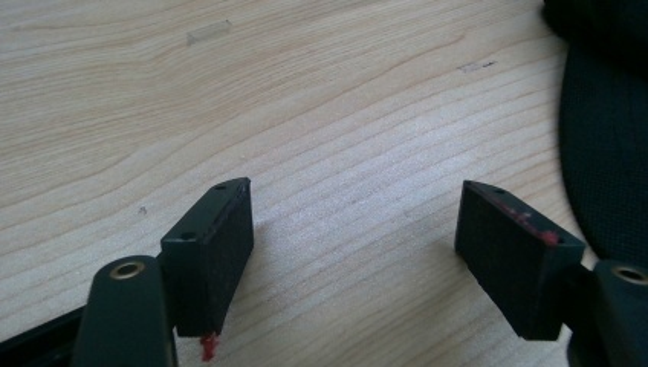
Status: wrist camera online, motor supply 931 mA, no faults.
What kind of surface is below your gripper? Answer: It is a light-coloured surface with a wood grain.
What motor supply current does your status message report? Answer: 931 mA
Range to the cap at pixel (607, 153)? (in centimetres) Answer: 12
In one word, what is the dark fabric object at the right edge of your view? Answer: Cap
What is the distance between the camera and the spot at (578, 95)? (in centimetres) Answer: 14
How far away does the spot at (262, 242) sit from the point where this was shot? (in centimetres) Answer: 11
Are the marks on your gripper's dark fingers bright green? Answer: No, they're red.
